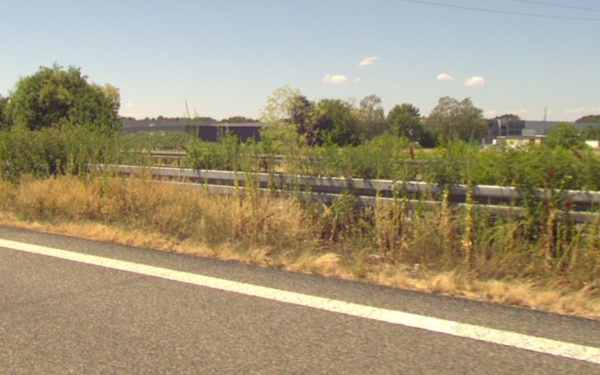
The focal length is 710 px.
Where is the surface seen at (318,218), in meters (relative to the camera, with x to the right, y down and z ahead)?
(0.18, 0.34, 8.41)

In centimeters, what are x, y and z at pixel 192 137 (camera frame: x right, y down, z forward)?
(-168, -75, 1089)

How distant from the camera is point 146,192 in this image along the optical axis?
988 centimetres

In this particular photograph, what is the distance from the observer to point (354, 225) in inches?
328

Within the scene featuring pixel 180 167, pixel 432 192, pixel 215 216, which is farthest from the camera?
pixel 180 167

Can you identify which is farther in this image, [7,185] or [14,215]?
[7,185]

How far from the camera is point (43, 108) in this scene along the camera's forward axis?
45629 millimetres

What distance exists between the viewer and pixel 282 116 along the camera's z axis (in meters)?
9.25

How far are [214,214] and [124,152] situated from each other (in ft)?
8.57

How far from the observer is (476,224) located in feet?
25.6

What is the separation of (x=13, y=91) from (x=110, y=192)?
46498 millimetres

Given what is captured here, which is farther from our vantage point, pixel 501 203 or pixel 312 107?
pixel 312 107

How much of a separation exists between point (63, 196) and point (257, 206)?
3687 millimetres

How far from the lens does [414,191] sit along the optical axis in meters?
8.20

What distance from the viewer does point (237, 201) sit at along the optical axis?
9.52 meters

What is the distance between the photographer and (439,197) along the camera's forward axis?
8005mm

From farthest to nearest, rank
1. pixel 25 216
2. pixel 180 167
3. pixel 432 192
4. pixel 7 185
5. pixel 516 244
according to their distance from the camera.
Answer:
pixel 7 185 → pixel 25 216 → pixel 180 167 → pixel 432 192 → pixel 516 244

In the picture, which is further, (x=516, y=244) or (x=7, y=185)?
(x=7, y=185)

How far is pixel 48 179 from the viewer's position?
11.5 m

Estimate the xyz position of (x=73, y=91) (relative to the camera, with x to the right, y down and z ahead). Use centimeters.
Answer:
(-1513, -612, 4552)

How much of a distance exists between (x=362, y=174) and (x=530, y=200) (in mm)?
2059

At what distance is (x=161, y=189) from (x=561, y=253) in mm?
5044

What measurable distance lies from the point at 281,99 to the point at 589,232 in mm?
3847
